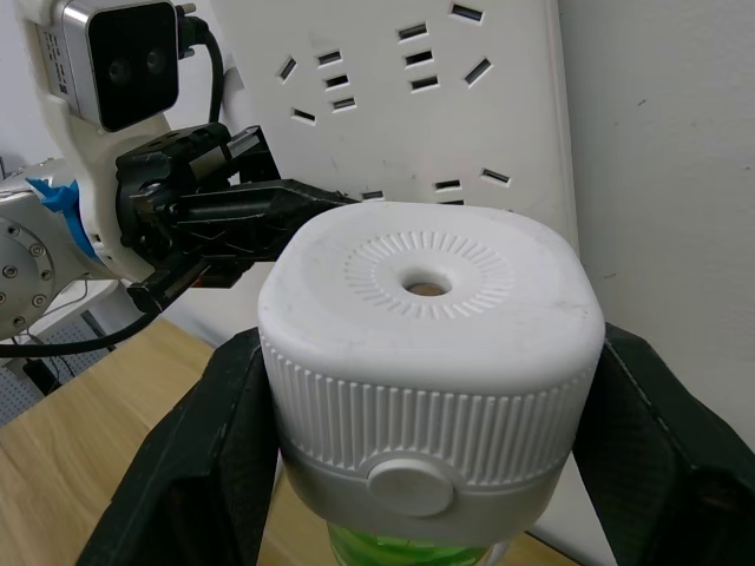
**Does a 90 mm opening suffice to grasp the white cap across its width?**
Yep

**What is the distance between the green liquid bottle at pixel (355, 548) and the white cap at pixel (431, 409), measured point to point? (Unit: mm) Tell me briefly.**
Roughly 48 mm in a straight line.

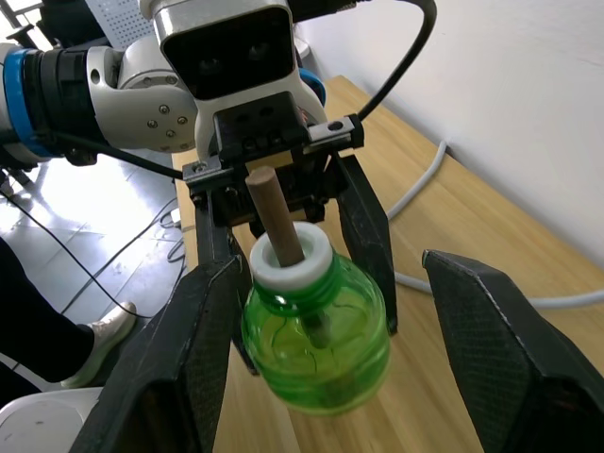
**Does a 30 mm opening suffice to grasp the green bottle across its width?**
Nope

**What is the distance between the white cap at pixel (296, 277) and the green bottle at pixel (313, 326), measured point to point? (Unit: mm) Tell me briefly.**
Roughly 17 mm in a straight line.

